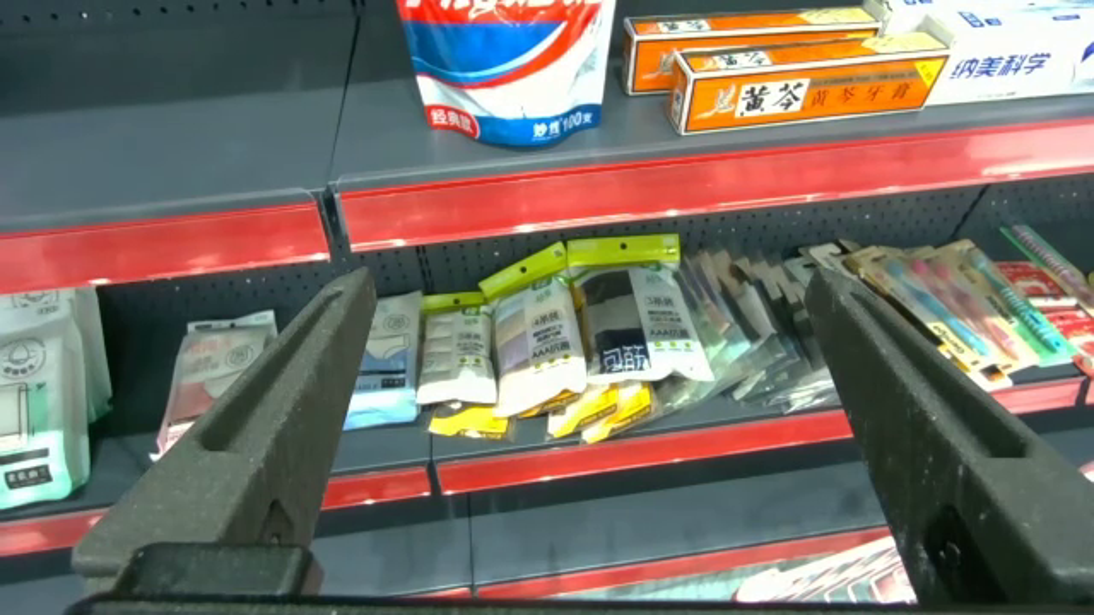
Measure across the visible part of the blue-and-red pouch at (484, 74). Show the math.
Actual span ~ 12.3 cm
Opposite edges: (416, 74), (604, 74)
Span in pixels = 604 - 416 = 188 px
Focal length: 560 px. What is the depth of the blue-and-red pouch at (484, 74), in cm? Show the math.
Depth = focal length * actual span / span in pixels = 560 * 12.3 / 188 = 36.6 cm
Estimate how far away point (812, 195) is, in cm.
38.3
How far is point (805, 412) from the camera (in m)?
0.672
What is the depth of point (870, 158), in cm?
38.0
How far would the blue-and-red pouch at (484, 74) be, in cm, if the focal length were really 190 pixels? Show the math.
Depth = focal length * actual span / span in pixels = 190 * 12.3 / 188 = 12.4 cm
